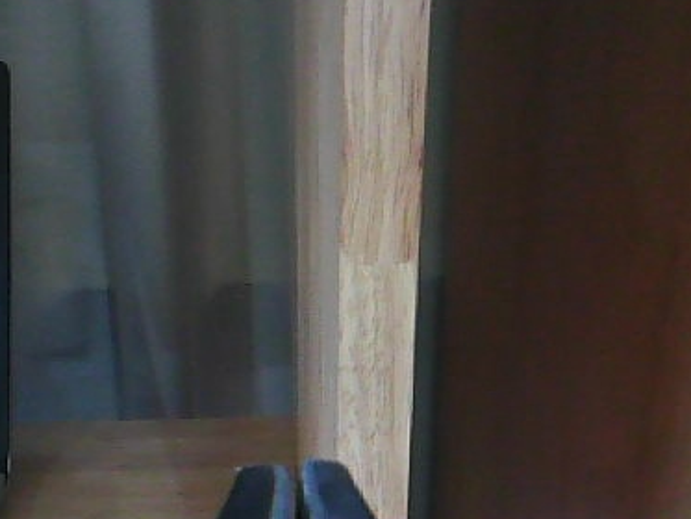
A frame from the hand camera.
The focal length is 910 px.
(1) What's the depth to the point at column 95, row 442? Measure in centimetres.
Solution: 55.5 cm
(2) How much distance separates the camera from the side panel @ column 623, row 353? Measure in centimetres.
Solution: 36.2 cm
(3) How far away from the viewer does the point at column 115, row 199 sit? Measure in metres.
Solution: 0.612 m
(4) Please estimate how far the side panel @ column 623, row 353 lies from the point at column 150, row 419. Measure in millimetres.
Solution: 370 mm
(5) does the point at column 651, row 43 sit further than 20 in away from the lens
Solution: no
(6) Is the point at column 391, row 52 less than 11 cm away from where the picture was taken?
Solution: no
